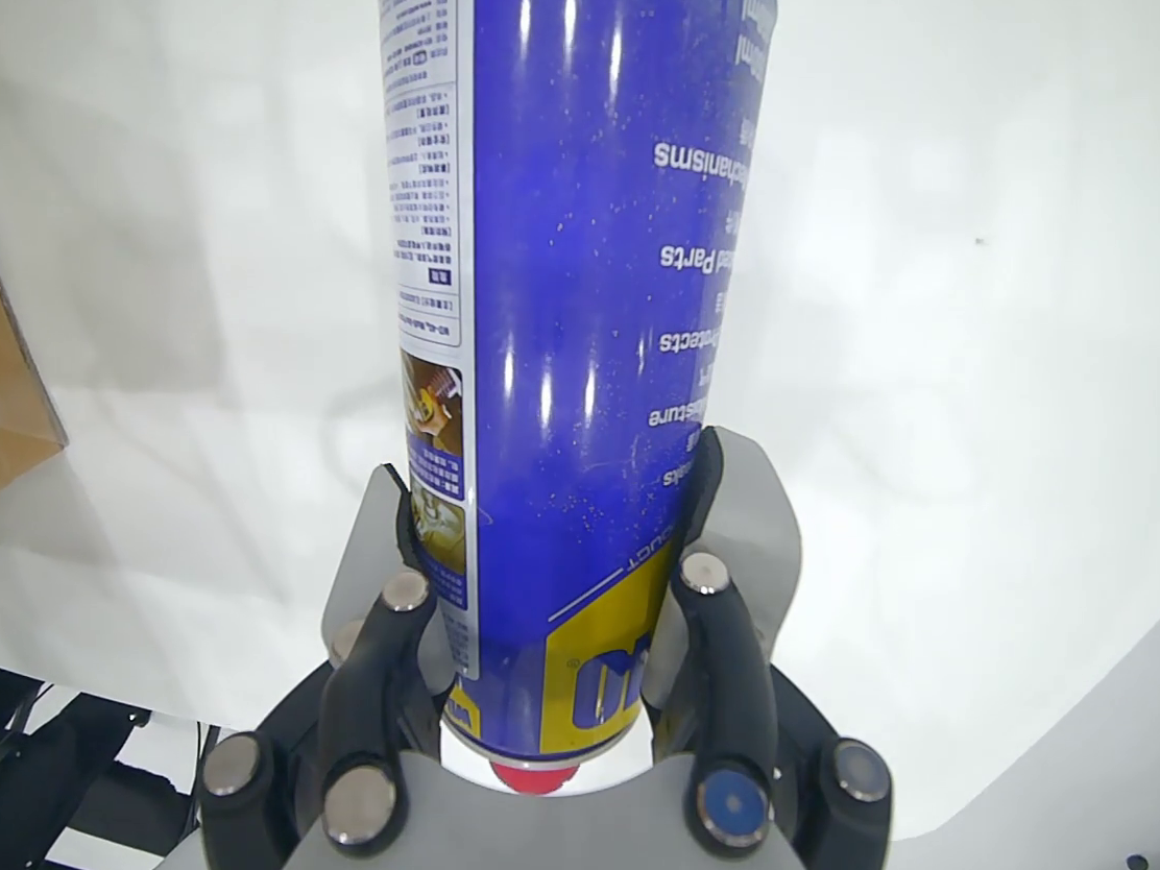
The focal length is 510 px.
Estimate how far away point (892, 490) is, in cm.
18.5
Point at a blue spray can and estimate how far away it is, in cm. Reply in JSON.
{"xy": [574, 51], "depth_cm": 5.9}
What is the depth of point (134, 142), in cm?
15.2
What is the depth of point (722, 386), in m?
0.17
